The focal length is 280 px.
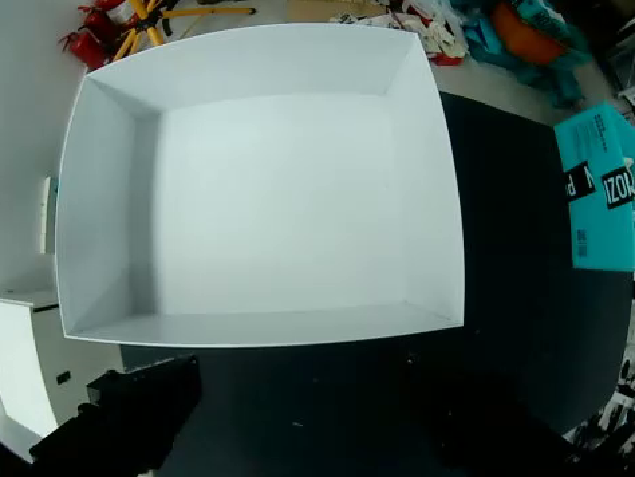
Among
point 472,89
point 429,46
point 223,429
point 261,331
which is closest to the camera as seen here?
point 261,331

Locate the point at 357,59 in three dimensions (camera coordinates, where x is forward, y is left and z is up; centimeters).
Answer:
(28.4, -4.9, 21.1)

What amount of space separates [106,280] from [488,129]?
597 mm

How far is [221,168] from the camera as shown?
344 mm

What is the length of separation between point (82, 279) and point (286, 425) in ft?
1.051

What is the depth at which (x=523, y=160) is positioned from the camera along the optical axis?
384 mm

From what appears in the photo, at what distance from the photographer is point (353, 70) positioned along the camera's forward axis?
0.305 m

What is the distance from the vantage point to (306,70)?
11.95 inches

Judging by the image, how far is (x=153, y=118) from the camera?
1.126 ft

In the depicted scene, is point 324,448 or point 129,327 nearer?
point 129,327

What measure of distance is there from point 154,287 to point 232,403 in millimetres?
190

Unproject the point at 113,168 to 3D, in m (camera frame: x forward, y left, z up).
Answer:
(0.293, 0.264, 0.099)

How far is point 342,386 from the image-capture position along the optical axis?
1.098ft

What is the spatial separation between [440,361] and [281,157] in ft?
1.148

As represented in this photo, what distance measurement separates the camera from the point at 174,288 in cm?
33.0

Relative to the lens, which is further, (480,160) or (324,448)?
(480,160)

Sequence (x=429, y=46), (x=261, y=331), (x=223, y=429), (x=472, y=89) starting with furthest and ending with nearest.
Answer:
(x=472, y=89), (x=429, y=46), (x=223, y=429), (x=261, y=331)

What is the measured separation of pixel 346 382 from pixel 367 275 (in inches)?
5.67

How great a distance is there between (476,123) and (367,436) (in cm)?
50.6

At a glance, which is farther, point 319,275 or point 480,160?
point 480,160

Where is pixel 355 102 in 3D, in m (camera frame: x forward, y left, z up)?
(0.362, -0.055, 0.190)

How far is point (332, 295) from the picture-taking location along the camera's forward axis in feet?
1.124

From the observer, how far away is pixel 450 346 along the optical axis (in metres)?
0.349
